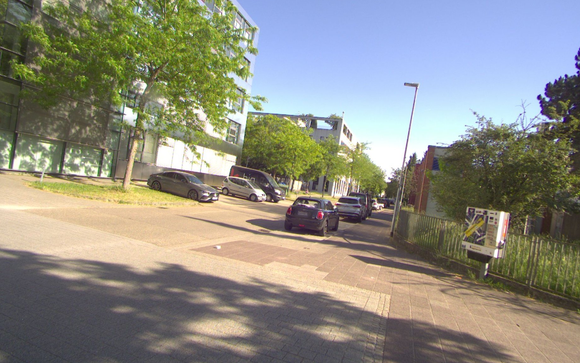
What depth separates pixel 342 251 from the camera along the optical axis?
8.92 meters

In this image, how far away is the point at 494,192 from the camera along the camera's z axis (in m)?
13.7

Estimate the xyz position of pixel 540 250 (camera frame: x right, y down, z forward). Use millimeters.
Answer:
(6418, 1692, 7985)

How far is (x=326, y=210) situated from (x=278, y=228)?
2181 mm

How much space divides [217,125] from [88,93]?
5.84 m

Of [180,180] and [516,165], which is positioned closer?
[516,165]

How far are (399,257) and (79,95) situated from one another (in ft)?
47.7

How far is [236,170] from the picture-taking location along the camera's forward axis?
28172mm

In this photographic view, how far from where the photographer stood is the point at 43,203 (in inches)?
390

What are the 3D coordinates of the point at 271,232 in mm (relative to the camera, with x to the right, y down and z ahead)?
(-717, 1862, 11836)

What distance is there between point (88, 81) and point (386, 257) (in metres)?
12.5

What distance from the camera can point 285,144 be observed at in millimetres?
35819

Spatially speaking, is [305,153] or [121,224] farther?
[305,153]

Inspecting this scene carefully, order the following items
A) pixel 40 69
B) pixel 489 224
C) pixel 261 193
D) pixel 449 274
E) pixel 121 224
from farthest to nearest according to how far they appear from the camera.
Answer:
1. pixel 261 193
2. pixel 40 69
3. pixel 121 224
4. pixel 449 274
5. pixel 489 224

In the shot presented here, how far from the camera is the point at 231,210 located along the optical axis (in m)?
16.7

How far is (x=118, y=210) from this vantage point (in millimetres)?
10996

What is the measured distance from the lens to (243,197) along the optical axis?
992 inches

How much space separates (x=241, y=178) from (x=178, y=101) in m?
10.8

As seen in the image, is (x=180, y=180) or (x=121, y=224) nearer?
(x=121, y=224)

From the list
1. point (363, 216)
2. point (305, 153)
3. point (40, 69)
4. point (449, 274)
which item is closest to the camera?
point (449, 274)

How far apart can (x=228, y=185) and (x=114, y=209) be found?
47.7 ft

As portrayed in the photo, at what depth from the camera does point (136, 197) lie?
14335mm

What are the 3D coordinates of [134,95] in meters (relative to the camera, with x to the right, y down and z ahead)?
(-10.28, -5.48, 20.72)
